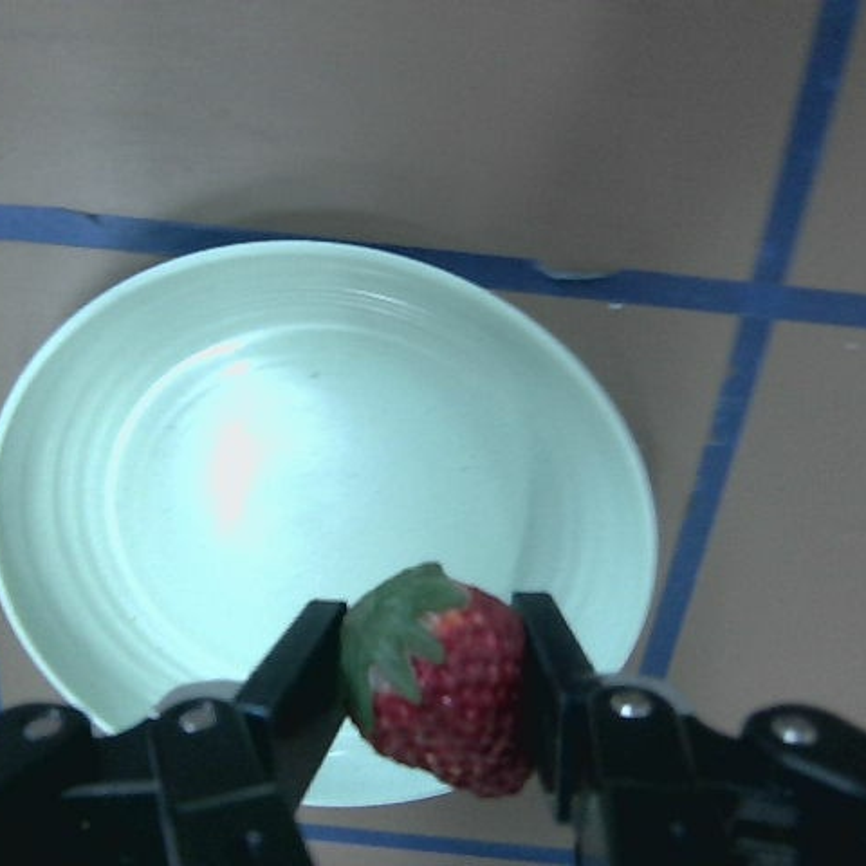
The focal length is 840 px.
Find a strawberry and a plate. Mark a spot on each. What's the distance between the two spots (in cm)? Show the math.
Strawberry: at (432, 648), depth: about 12.8 cm
Plate: at (271, 424), depth: about 25.0 cm
Gap in the image plane: about 5.1 cm
Depth gap = 25.0 - 12.8 = 12.2 cm
Total distance = sqrt(gap in the image plane^2 + depth gap^2) = sqrt(5.1^2 + 12.2^2) = 13.2 cm
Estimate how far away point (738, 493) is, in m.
0.259
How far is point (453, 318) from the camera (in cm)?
22.4
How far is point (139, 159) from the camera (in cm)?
22.4
